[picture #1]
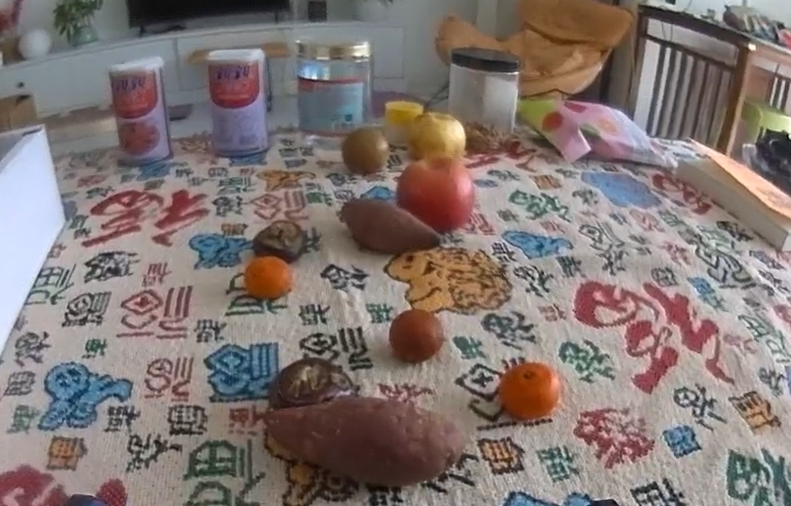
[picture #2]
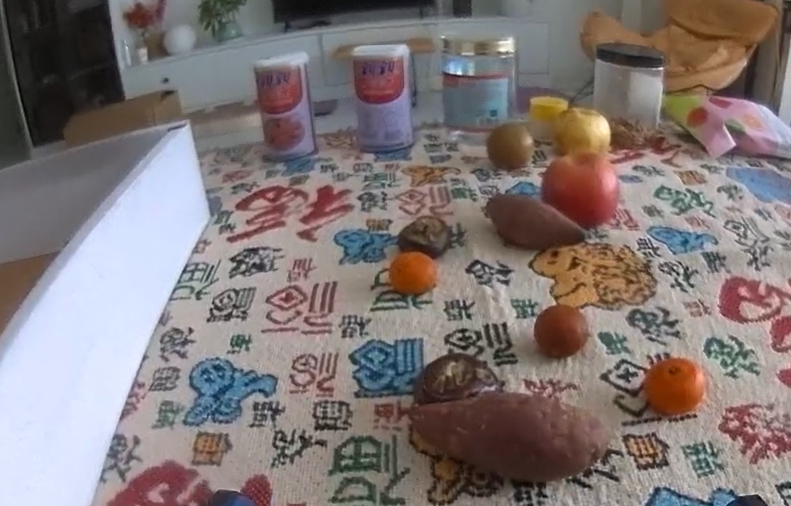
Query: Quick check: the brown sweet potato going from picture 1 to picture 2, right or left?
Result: right
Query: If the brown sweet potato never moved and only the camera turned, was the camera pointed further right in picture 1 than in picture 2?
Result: yes
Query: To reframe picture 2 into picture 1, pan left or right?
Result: right
